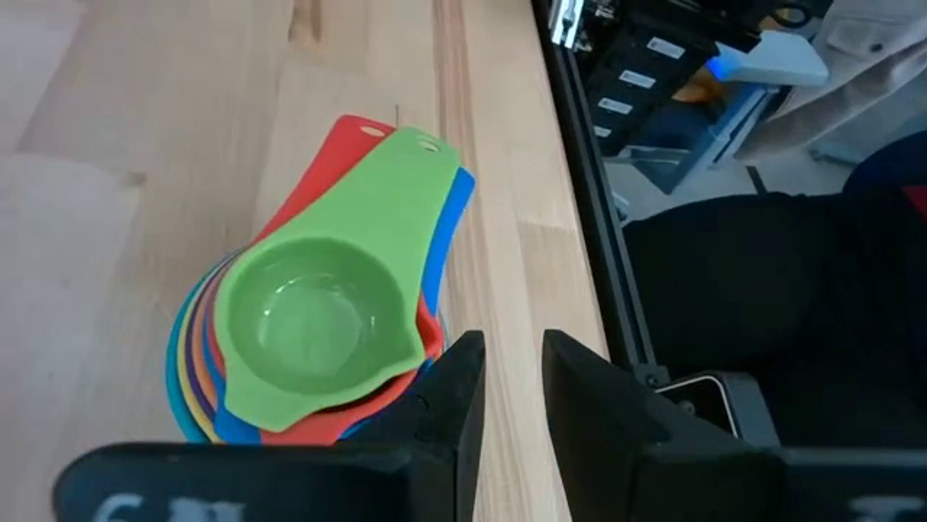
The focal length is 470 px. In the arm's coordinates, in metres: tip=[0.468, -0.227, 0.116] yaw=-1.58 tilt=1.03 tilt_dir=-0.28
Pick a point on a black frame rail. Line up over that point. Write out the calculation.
Black frame rail: at (580, 189)
Going straight down, the gripper lands at: (383, 458)
Error right in the image ≈ 0.115 m
Error up in the image ≈ 0.185 m
Image right, in the arm's axes = (cos(yaw), sin(yaw)) = (cos(-1.58), sin(-1.58)) = (-0.009, -1.000)
Image up, in the arm's axes = (-sin(yaw), cos(yaw)) = (1.000, -0.009)
Move = error right * image right + error up * image up = 0.115 * (-0.009, -1.000) + 0.185 * (1.000, -0.009) = (0.184, -0.117) m
Goal = tip + move = (0.468, -0.227) + (0.184, -0.117) = (0.652, -0.344) m
Length of the move = sqrt(0.184^2 + (-0.117)^2) = 0.218 m
Lined up before the move (within 0.02 m)? 0.218 >= 0.02, so no
